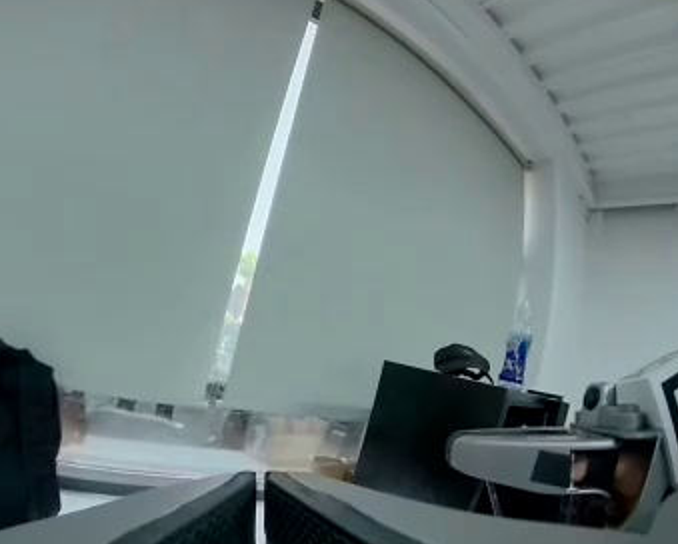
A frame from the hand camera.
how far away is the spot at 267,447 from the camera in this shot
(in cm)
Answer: 125.7 centimetres
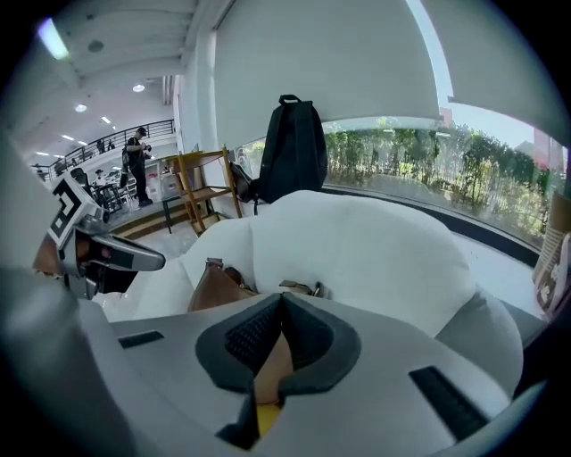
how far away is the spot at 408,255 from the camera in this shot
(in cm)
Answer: 15.2 centimetres
